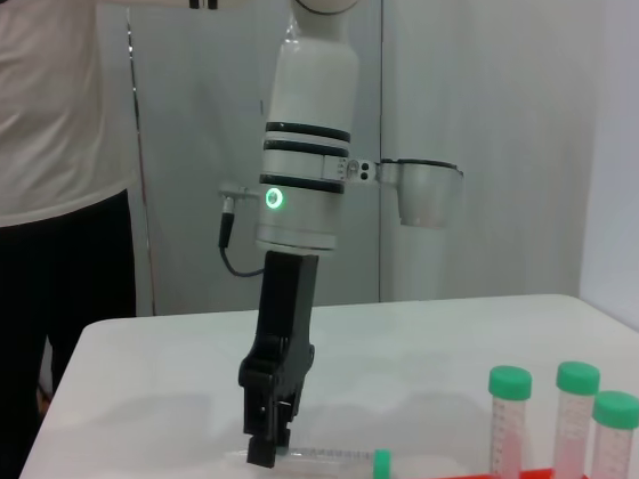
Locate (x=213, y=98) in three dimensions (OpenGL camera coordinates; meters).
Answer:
(-0.274, 0.367, -1.802)

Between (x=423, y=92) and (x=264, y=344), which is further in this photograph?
(x=423, y=92)

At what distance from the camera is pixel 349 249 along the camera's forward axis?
6.034ft

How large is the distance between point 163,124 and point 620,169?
127.8 centimetres

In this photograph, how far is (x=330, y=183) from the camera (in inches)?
17.07

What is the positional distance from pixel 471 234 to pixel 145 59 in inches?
40.26

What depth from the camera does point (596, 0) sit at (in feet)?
2.846

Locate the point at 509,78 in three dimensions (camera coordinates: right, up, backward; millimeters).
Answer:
(294, 250, -1081)

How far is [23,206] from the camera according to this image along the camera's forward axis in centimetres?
97.7

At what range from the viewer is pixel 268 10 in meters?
1.755

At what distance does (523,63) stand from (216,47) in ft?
3.147

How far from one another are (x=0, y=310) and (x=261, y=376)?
714 mm

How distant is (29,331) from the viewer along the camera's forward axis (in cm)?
105.5

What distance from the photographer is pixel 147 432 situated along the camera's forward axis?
51.8cm

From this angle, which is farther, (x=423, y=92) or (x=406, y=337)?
(x=423, y=92)

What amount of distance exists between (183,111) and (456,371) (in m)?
1.346

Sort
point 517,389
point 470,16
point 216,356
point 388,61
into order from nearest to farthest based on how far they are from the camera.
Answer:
1. point 517,389
2. point 216,356
3. point 470,16
4. point 388,61

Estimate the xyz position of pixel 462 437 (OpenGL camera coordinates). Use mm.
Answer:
(109, -151, -529)

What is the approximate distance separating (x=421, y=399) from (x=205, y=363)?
0.200 m

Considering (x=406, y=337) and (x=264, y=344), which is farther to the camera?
(x=406, y=337)

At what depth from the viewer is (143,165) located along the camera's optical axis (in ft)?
6.054

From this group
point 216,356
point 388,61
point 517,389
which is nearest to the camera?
point 517,389

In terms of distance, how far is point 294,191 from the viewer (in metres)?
0.431
